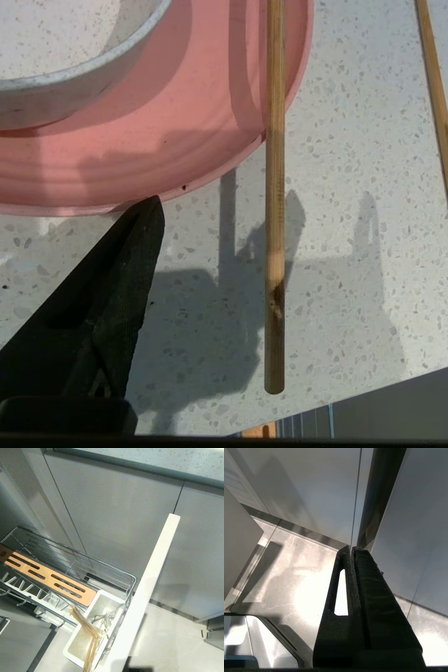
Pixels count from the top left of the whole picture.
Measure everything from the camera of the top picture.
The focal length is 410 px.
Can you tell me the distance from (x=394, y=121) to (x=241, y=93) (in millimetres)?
100

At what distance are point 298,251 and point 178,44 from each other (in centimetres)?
10.9

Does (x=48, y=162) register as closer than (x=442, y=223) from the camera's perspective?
Yes

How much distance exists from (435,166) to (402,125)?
0.114 ft

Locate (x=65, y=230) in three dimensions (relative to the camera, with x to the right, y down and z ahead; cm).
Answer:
(-5.9, 0.3, 16.1)

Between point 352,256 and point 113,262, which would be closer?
point 113,262

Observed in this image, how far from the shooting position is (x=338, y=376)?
0.189 m

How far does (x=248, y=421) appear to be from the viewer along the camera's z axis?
17.1cm

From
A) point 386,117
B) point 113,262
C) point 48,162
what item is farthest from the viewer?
point 386,117

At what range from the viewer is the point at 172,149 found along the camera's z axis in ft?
0.573

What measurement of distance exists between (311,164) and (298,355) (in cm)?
9.4

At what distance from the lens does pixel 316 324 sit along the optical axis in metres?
0.189

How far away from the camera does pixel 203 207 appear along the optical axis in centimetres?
18.2

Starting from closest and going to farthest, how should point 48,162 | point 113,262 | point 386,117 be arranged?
point 113,262 < point 48,162 < point 386,117

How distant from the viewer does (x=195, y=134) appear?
179mm

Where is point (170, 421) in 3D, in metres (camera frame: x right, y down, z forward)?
(-0.021, 0.077, 0.159)

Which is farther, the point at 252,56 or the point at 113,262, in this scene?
the point at 252,56

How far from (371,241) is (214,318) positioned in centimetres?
9.6

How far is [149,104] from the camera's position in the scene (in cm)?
17.6

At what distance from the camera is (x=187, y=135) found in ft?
0.585

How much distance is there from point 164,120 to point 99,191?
0.042m

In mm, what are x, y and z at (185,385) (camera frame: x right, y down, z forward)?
(-15, 64, 164)

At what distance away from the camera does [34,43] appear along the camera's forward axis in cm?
16.1
